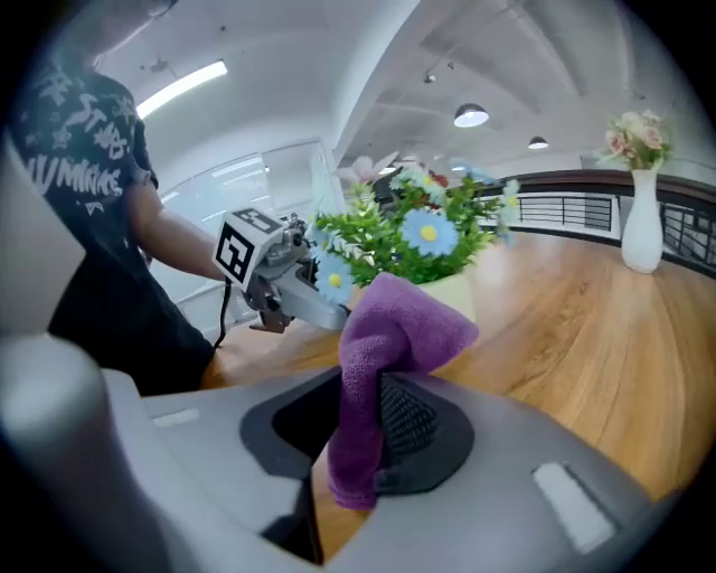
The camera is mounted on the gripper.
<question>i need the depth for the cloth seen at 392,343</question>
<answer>99 millimeters</answer>
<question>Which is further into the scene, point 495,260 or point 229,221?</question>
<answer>Point 495,260</answer>
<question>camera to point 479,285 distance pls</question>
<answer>252 millimeters</answer>
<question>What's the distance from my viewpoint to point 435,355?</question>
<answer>98 millimeters</answer>
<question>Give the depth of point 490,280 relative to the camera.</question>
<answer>257 millimeters</answer>
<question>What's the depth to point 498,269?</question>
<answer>286 millimeters</answer>
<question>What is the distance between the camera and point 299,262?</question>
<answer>205 millimeters</answer>
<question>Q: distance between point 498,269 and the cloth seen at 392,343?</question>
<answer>325 millimeters</answer>
